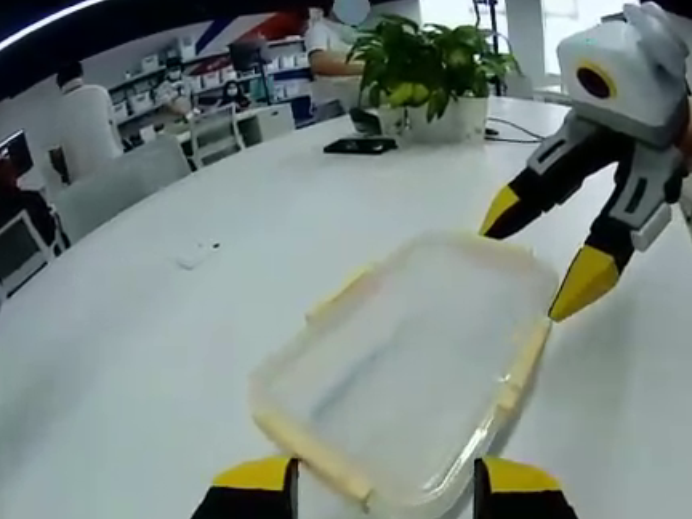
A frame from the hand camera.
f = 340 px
Checking the surface at 160,117 against the surface at 289,471, the farther from the camera turns out to be the surface at 160,117.
The distance separating the table at 122,370 and the surface at 160,117 is roughly 224 inches.
Looking through the camera, the surface at 255,88 is about 161 inches away.
The camera sees the table at 122,370 at a depth of 11 inches.
Of the surface at 543,382 and the surface at 438,156, the lower depth value goes to the surface at 543,382.
In camera coordinates, the surface at 511,101 has a depth of 54 inches.
Relative to the camera, the surface at 566,260 sits at a depth of 12 inches.
